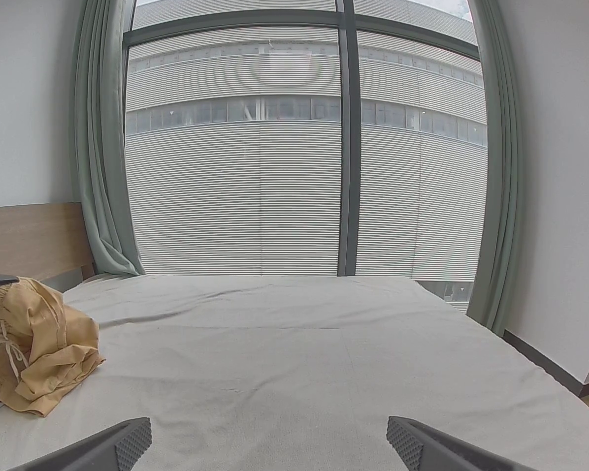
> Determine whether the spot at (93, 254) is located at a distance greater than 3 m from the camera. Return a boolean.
False
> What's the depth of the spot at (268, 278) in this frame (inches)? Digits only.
54.0
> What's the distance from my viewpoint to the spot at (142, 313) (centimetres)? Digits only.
81.8
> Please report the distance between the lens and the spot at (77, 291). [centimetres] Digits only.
101.8
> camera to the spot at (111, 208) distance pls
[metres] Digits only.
1.299
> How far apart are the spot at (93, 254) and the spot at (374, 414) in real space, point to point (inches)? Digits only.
64.9
